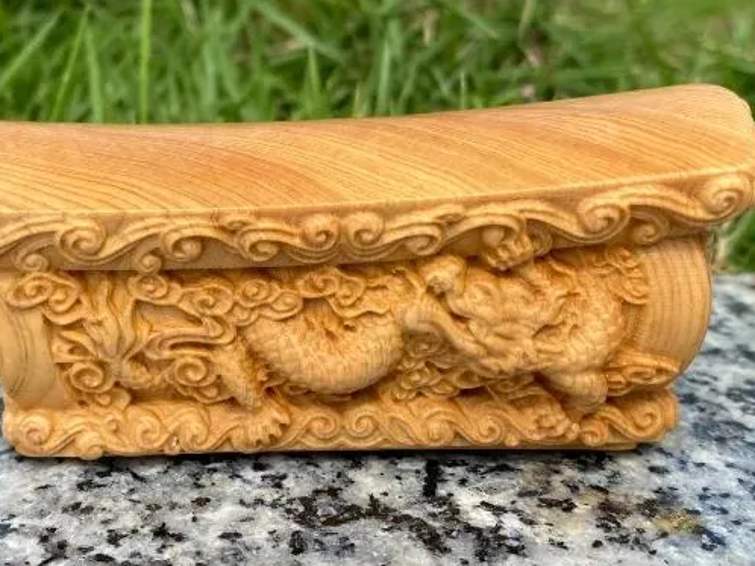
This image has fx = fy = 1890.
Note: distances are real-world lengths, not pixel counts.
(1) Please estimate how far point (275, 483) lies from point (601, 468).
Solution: 43mm
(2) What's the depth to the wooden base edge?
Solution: 249mm
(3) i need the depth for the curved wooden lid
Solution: 235mm
